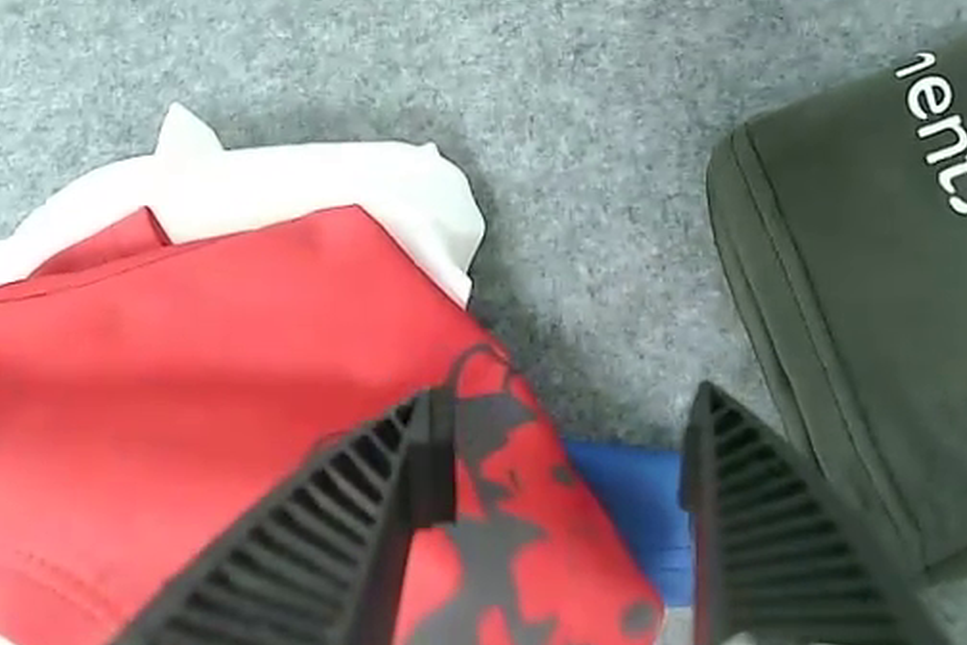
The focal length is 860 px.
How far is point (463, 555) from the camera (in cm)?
21.0
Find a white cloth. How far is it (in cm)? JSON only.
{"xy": [206, 191], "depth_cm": 25.9}
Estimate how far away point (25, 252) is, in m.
0.268
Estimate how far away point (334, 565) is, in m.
0.095
